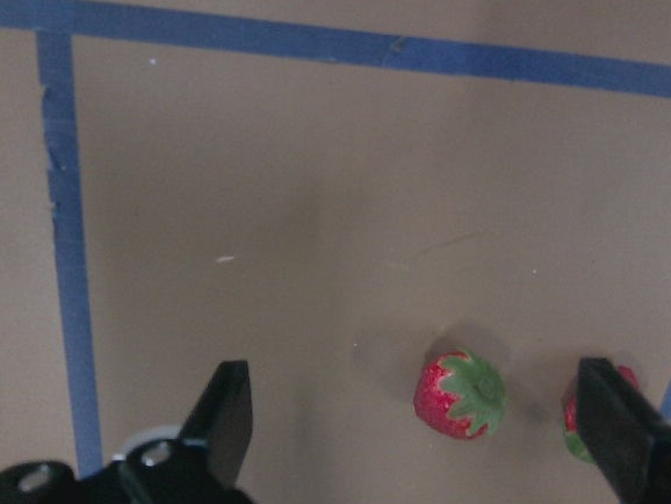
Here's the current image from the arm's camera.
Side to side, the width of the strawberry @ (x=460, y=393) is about 1.2 in.
